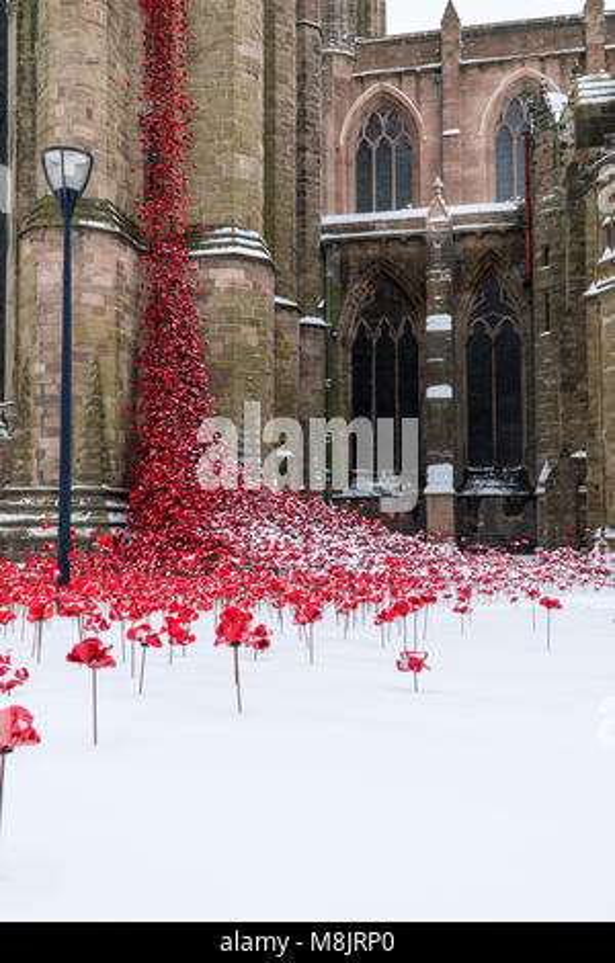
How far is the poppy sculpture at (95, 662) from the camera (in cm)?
283.6
